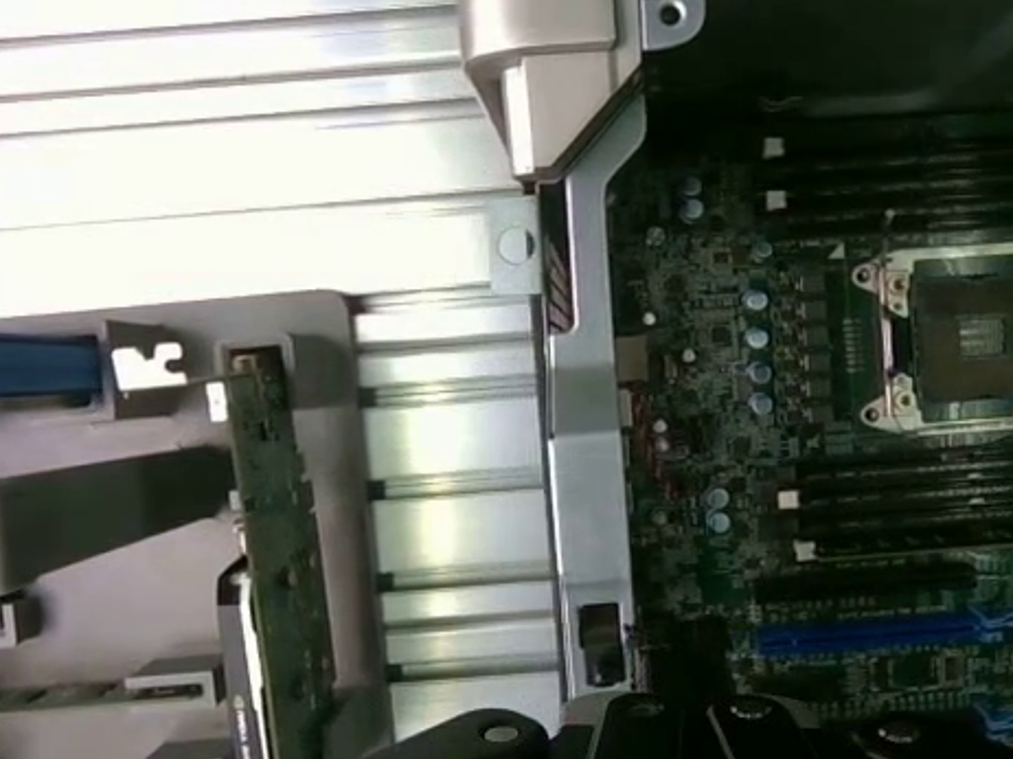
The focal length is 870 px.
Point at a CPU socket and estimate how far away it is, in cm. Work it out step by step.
Pixel: (974, 323)
Opposite edges: (966, 245), (977, 427)
Span in pixels = sqrt((977 - 966)^2 + (427 - 245)^2) = 182 px
Physical span ≈ 7.4 cm
Distance = focal length * physical span / span in pixels = 870 * 7.4 / 182 = 35.4 cm
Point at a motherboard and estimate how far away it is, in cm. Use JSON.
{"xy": [970, 382], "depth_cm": 34.7}
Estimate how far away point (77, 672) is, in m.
0.362
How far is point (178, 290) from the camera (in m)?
0.364
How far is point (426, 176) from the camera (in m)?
0.362
